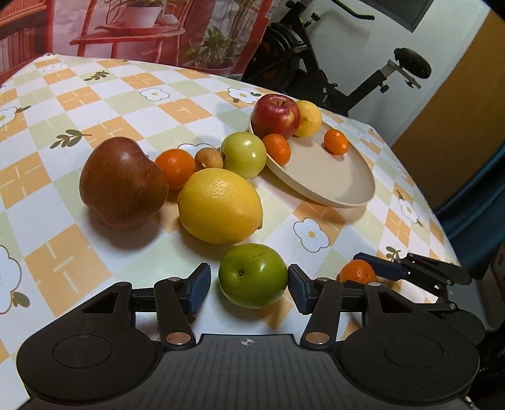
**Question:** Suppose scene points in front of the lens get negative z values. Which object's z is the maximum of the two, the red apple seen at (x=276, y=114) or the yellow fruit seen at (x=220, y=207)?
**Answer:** The yellow fruit

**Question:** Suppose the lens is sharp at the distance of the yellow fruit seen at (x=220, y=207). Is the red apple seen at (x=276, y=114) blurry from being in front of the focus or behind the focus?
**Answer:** Behind the focus

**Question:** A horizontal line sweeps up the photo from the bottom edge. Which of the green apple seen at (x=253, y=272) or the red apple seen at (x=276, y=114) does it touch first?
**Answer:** The green apple

